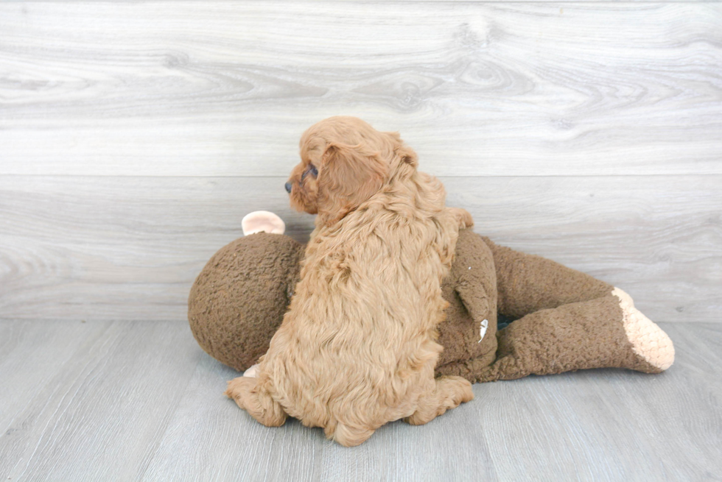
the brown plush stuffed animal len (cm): 47.7
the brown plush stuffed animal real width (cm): 14.5
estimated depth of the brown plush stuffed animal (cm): 61.7
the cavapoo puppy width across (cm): 12.9
